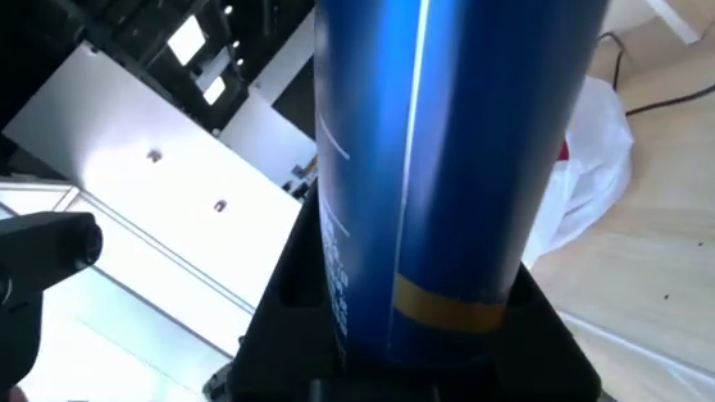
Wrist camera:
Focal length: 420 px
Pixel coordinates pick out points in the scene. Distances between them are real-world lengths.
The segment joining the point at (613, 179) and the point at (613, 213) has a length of 3.7cm.
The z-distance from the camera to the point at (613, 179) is 45.6cm.
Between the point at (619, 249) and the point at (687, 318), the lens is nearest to the point at (687, 318).
